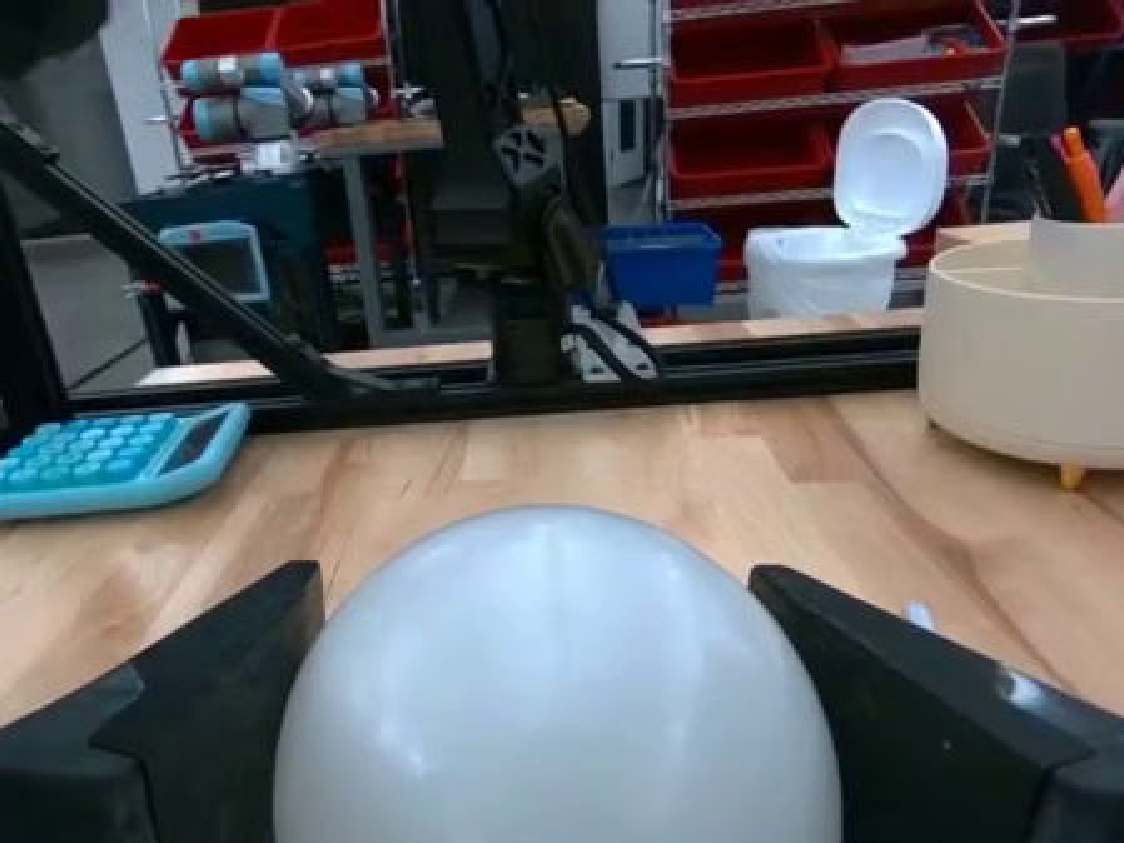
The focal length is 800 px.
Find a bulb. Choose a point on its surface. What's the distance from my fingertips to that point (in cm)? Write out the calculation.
Where the fingertips would meet: pixel (540, 580), depth ~ 10.9 cm
Bulb: pixel (556, 746), depth ~ 7.7 cm
Ahead = object depth - fingertip depth = 7.7 - 10.9 = -3.2 cm
Right of the fingertips ~ -0.1 cm
Down from the fingertips ~ 1.1 cm
Distance = sqrt(ahead**2 + right**2 + down**2) = sqrt((-3.2)**2 + (-0.1)**2 + 1.1**2) = 3.4 cm
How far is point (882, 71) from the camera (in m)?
2.135
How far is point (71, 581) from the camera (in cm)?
33.9
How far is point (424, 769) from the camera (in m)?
0.077
